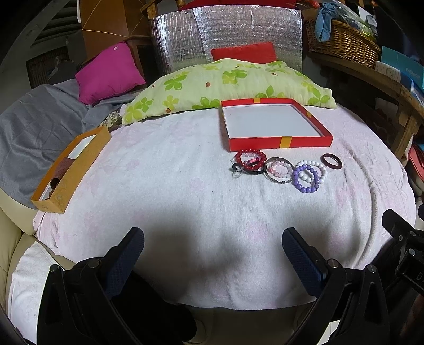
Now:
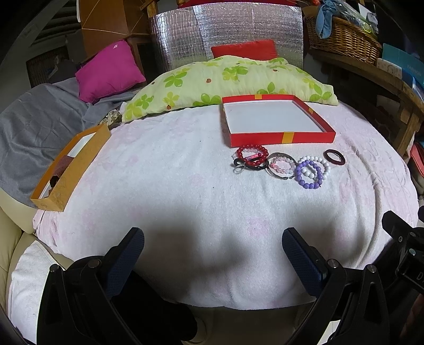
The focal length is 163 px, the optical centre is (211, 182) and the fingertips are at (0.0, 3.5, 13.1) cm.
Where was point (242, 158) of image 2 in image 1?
[240, 162]
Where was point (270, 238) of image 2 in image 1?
[267, 241]
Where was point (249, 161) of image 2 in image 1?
[247, 166]
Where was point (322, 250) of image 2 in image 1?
[320, 251]
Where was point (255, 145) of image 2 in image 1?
[253, 150]
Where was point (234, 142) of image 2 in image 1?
[233, 146]
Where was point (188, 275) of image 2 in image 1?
[188, 277]
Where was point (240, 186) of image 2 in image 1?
[239, 190]
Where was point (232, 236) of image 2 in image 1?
[230, 239]
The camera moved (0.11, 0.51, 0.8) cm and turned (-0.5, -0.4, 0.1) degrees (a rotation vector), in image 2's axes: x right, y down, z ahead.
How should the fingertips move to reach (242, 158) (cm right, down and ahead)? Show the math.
Same point in image 1: (240, 162)
Lens distortion: small
Without the rotation = (240, 162) rotated by (0.5, 0.4, -0.1) degrees = (241, 160)
Parallax in y = 160 - 158 = 2 px, too small to triangulate
Estimated depth ≈ 29.5 cm
Right of the camera = (x - centre x) * depth / focal length = (242 - 211) * 29.5 / 163 = 5.6 cm
Down from the camera = (y - centre y) * depth / focal length = (158 - 182) * 29.5 / 163 = -4.3 cm
From the fingertips = (right, down, depth) - fingertips = (5.6, -4.3, 29.5) - (0.0, 3.5, 13.1) = (5.6, -7.8, 16.4) cm
Between the fingers? no
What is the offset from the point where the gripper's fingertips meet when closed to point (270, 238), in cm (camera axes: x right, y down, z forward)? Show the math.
Same point in image 1: (267, 241)
Lens distortion: small
Without the rotation = (267, 241) rotated by (0.5, 0.4, -0.1) degrees = (268, 239)
Parallax in x = 268 - 270 = -2 px, too small to triangulate
Estimated depth ≈ 20.4 cm
Right of the camera ≈ 8.0 cm
Down from the camera ≈ 7.7 cm
From the fingertips = (right, down, depth) - fingertips = (8.0, 7.7, 20.4) - (0.0, 3.5, 13.1) = (8.0, 4.2, 7.3) cm
Between the fingers? no
